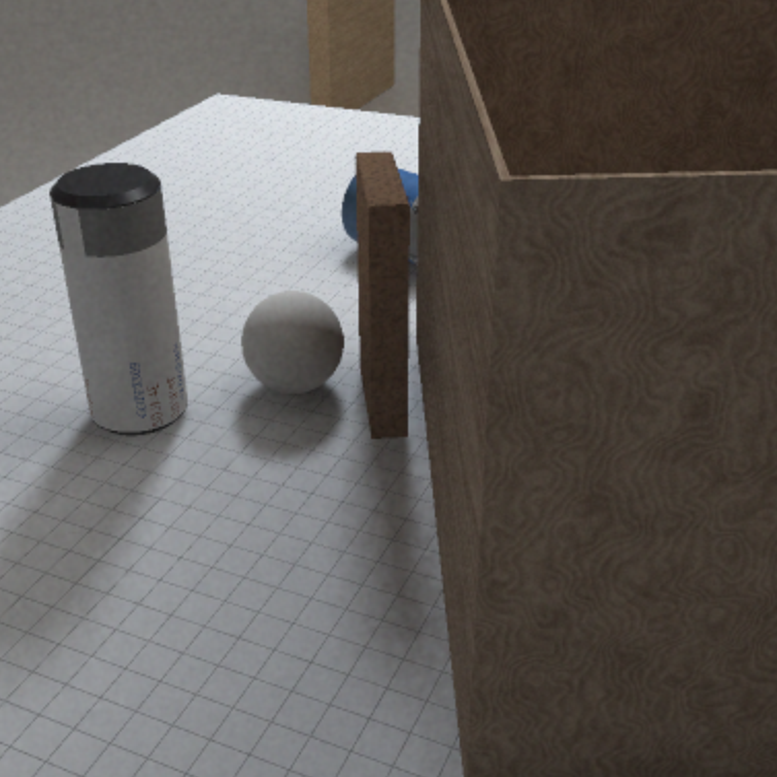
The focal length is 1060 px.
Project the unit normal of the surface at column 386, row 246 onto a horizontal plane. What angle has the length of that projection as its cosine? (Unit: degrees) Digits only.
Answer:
0
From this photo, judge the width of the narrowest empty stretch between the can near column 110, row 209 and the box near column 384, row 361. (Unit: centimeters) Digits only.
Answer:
9.7
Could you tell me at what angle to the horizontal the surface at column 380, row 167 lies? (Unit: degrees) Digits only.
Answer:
0
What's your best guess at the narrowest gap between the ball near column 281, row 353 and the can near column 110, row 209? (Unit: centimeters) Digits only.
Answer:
3.3
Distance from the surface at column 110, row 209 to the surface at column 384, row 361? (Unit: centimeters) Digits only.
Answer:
15.1
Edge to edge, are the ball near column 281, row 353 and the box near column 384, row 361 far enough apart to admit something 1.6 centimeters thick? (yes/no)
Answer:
No
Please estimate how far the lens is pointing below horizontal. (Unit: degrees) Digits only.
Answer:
32
